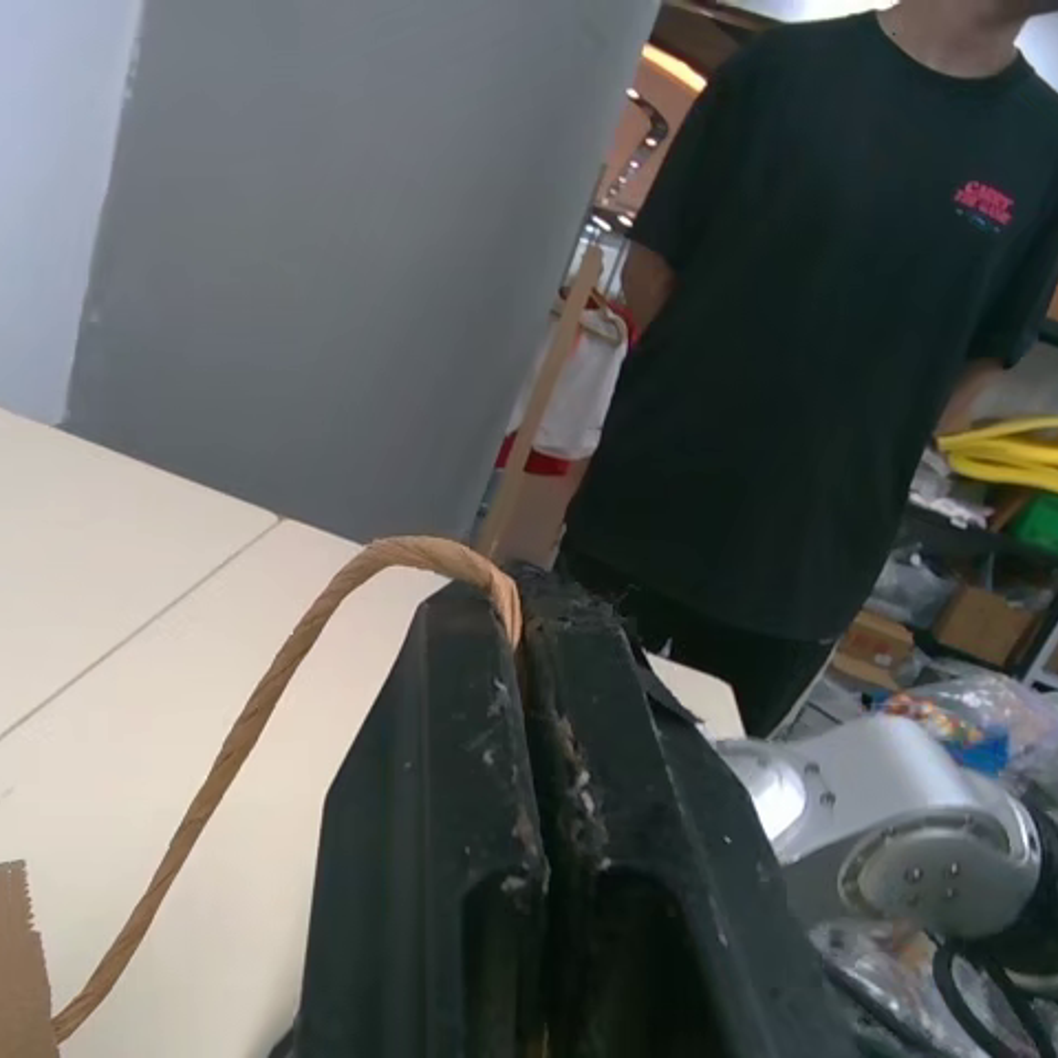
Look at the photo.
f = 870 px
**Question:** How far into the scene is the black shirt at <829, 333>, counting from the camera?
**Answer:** 0.876 m

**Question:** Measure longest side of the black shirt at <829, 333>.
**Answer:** 0.584 m

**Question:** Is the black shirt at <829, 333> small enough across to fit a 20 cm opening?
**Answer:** No

